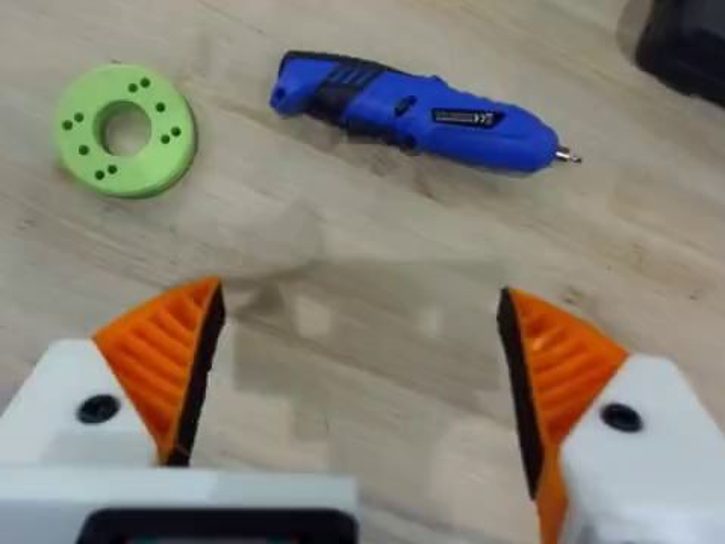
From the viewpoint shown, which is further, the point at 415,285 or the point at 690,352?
the point at 690,352

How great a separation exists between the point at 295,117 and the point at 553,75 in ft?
0.669

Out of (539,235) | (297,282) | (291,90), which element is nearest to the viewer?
(291,90)

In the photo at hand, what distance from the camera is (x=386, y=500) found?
15.96 inches

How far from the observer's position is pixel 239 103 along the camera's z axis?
0.393 meters

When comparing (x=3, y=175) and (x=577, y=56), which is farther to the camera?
(x=577, y=56)

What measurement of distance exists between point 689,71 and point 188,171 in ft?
1.251

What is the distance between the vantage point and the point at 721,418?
1.477 ft

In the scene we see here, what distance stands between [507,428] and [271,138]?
277 millimetres

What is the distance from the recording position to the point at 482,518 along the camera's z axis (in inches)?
16.40

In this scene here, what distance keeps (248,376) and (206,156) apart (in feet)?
0.521

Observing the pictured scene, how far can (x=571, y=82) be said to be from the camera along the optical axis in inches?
17.12

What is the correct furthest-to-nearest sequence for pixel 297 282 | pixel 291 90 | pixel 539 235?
pixel 539 235
pixel 297 282
pixel 291 90

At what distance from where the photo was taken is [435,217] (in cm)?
41.5

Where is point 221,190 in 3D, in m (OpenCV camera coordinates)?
(-0.100, -0.058, 0.390)

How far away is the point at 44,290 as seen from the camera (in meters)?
0.369

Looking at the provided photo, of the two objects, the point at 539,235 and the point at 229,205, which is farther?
the point at 539,235

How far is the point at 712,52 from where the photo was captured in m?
0.399

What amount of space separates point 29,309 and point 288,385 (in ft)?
0.600

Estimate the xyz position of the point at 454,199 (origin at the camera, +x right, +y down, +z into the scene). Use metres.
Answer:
(0.069, -0.055, 0.418)

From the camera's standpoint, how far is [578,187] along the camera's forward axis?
434 mm

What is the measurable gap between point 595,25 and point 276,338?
0.348 m

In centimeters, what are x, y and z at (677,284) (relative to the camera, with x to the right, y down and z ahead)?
(24.9, 0.9, 44.6)
